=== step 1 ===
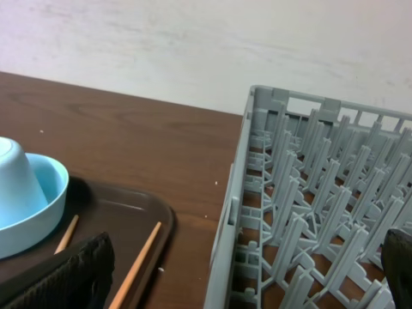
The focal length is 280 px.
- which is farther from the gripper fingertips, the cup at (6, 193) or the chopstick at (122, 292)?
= cup
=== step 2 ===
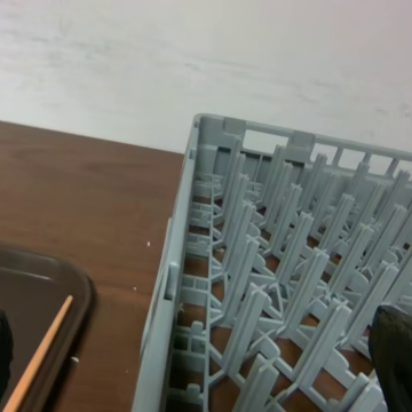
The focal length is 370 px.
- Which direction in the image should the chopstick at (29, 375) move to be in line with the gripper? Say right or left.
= right
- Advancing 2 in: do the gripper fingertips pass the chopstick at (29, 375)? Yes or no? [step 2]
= No
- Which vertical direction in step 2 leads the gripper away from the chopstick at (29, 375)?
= up
